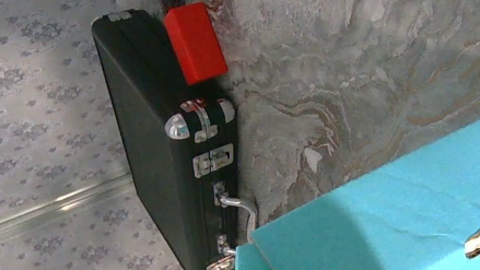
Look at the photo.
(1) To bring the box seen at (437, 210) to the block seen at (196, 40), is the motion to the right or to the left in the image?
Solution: Left.
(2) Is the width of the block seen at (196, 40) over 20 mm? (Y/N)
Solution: Y.
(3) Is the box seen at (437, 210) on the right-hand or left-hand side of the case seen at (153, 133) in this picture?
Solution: Right.
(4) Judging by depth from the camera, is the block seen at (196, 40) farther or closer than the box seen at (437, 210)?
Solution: Farther.
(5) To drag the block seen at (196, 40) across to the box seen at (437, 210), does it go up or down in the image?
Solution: Down.
